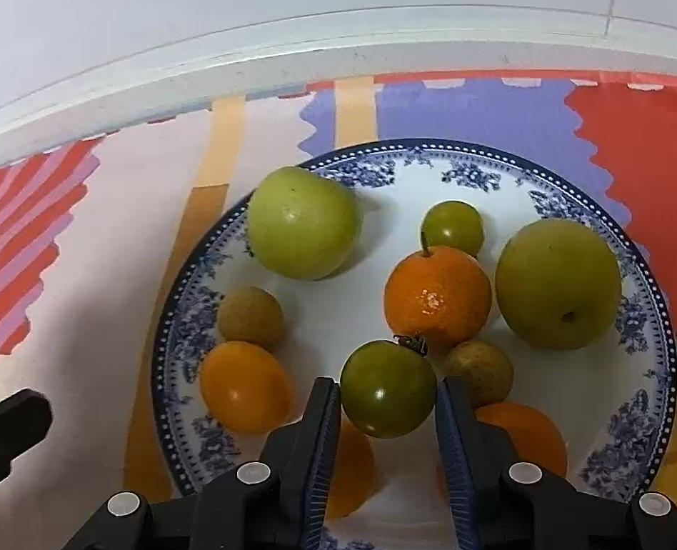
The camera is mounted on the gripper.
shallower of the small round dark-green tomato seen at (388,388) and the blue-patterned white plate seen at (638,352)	small round dark-green tomato
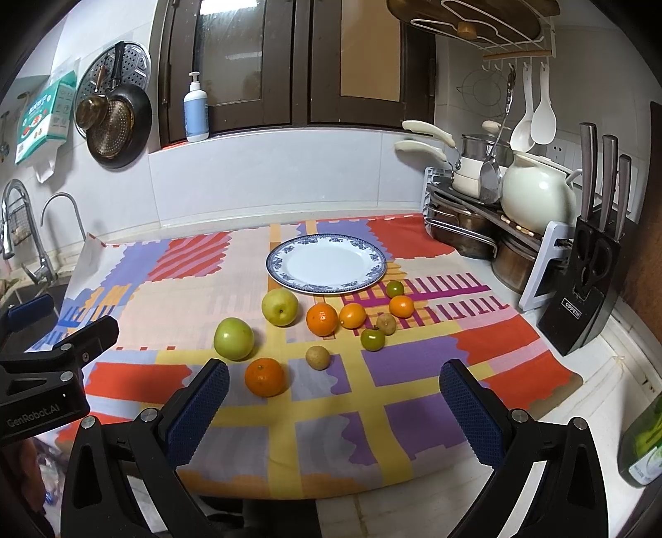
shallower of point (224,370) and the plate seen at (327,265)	point (224,370)
